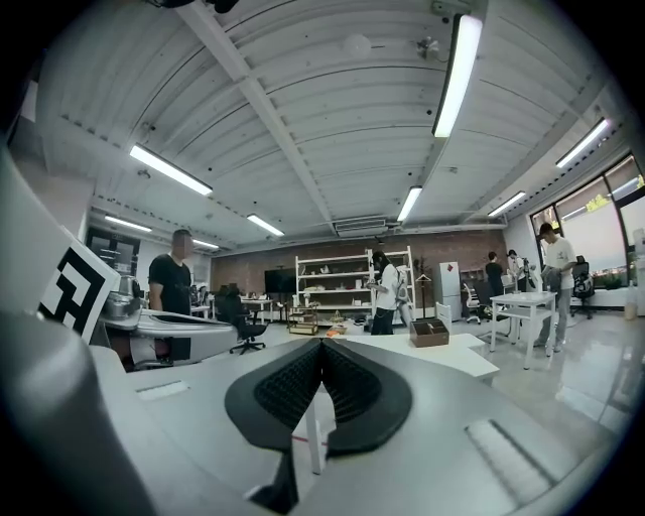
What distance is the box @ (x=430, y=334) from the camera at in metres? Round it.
0.7
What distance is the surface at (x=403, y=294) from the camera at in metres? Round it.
1.8
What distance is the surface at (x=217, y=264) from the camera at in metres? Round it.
5.7
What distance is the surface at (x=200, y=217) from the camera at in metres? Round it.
3.1
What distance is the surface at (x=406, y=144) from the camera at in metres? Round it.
1.6
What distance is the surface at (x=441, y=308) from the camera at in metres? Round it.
1.4
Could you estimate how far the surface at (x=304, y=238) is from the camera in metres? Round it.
4.8
